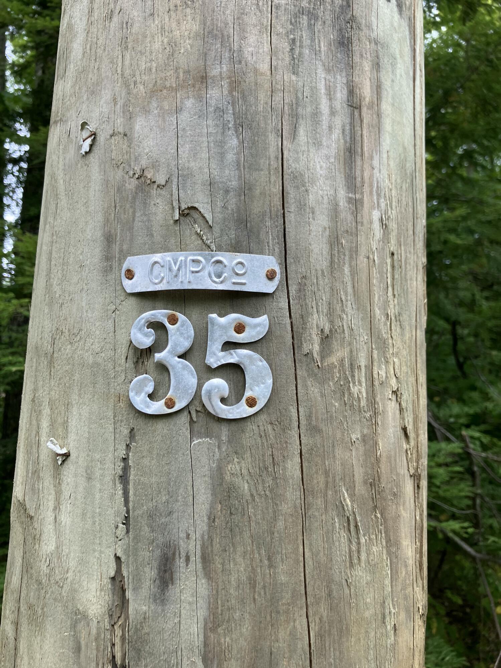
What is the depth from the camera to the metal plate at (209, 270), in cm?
26.5
